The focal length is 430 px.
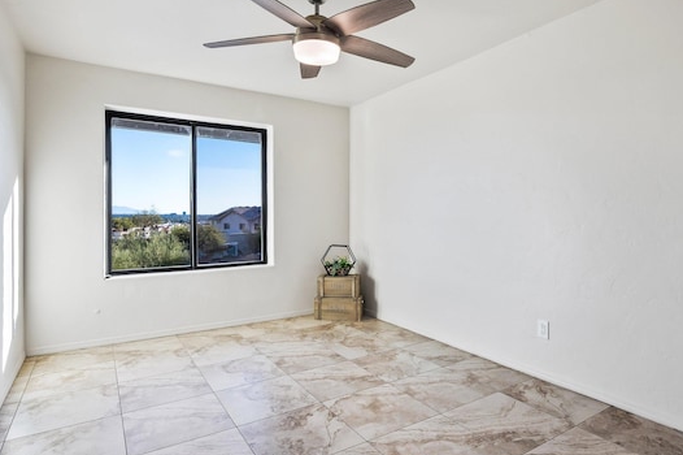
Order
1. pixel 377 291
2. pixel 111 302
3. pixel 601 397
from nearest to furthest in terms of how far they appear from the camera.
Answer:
pixel 601 397 < pixel 111 302 < pixel 377 291

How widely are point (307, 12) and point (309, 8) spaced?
43 millimetres

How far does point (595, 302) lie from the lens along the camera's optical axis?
2558mm

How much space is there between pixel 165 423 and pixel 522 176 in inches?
107

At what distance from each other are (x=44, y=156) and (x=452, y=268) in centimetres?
342

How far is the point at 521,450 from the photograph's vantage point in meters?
2.05

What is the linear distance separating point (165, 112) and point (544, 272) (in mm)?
3500

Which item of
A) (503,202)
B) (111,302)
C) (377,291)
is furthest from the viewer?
(377,291)

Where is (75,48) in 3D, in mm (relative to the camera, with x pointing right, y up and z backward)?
(-1998, 1349, -3360)

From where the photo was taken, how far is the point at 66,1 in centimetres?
265

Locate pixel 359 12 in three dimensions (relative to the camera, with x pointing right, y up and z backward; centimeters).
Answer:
(9, 105, -209)

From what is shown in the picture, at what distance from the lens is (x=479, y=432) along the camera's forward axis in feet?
7.32

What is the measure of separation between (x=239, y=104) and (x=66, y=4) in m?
1.82

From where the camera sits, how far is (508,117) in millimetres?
3084

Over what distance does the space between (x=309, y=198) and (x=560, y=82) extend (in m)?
2.81

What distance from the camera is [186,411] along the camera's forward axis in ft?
8.40

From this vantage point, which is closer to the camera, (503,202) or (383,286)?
(503,202)

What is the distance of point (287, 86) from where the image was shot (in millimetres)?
4248

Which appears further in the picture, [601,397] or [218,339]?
[218,339]

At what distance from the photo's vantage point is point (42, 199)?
11.7 feet

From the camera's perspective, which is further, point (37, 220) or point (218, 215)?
point (218, 215)

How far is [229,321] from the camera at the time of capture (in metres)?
4.40

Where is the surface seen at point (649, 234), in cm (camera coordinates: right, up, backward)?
(170, -4, -228)
